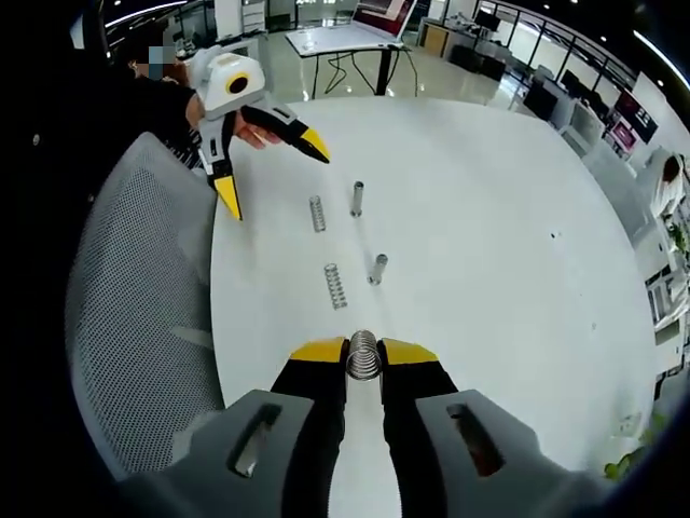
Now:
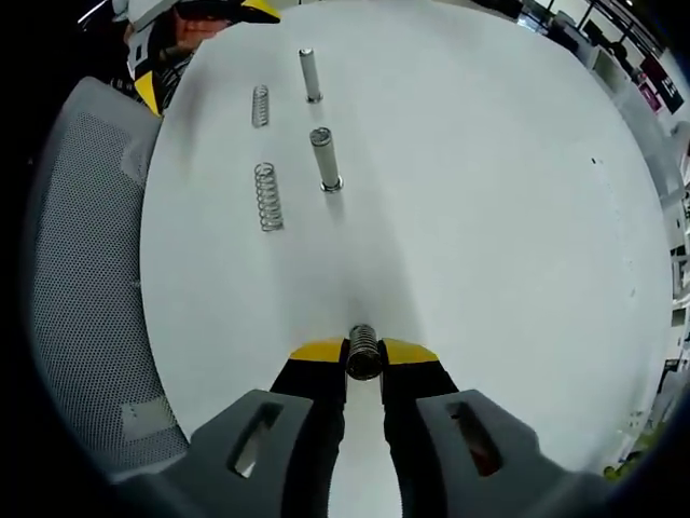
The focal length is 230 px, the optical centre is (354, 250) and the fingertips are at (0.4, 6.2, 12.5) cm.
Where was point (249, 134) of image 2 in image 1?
[312, 236]
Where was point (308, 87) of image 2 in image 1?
[353, 204]
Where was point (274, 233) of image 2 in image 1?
[339, 310]
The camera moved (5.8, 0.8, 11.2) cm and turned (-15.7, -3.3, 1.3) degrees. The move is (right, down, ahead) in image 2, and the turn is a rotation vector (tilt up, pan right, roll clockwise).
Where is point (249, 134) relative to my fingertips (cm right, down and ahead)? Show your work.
Match in image 1: (312, 236)
Lens distortion: too large to triangulate
Estimated depth ≈ 18.3 cm
Right of the camera ≈ -10.0 cm
Down from the camera ≈ -11.1 cm
Offset = (right, down, depth) − fingertips = (-10.0, -11.1, 18.3) − (0.4, 6.2, 12.5) = (-10.4, -17.3, 5.8) cm
Would closing now pinch that exact spot? no
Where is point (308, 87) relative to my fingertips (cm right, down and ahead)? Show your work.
Match in image 1: (353, 204)
Lens distortion: too large to triangulate
Estimated depth ≈ 17.2 cm
Right of the camera ≈ -4.2 cm
Down from the camera ≈ -15.1 cm
Offset = (right, down, depth) − fingertips = (-4.2, -15.1, 17.2) − (0.4, 6.2, 12.5) = (-4.6, -21.3, 4.7) cm
Would closing now pinch that exact spot? no
